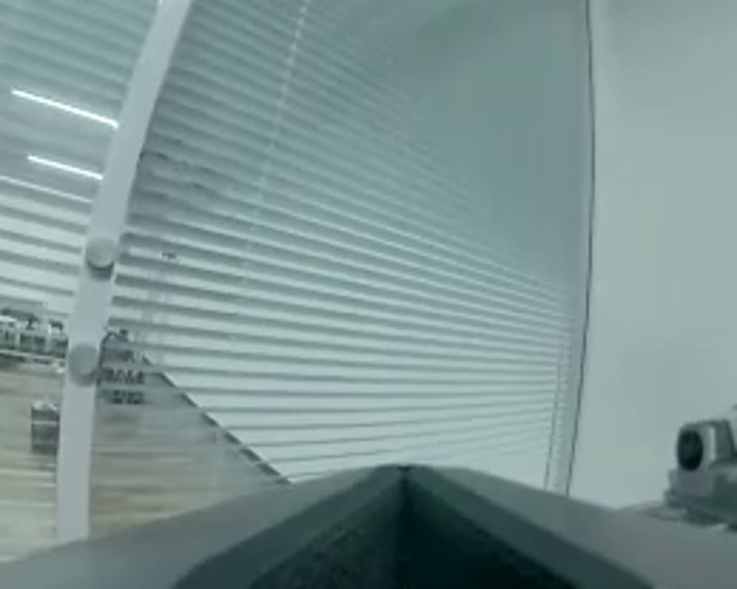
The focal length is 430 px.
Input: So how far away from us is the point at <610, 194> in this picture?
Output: ~109.5 centimetres.
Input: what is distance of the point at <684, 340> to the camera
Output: ~89.9 centimetres.
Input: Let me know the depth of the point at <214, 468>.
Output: ~48.1 centimetres.
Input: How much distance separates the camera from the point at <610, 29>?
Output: ~116.2 centimetres.
